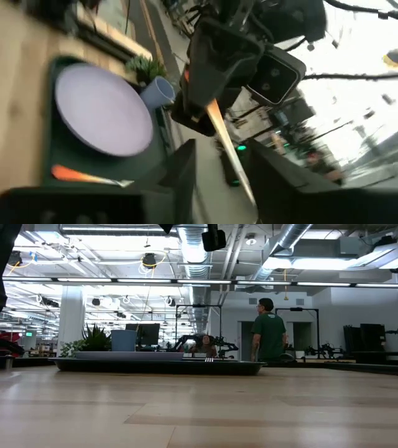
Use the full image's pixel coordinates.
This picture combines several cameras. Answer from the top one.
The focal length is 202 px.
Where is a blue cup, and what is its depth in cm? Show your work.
Pixel: (158, 92)
Opposite edges: (144, 102), (171, 85)
Span in pixels = √((171 − 144)² + (102 − 85)²) = 32 px
Actual span ≈ 11.0 cm
Distance = focal length × actual span ÷ span in pixels = 202 × 11.0 ÷ 32 = 69.4 cm
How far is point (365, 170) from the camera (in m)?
3.41
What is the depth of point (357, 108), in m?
3.43
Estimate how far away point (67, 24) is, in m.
0.55
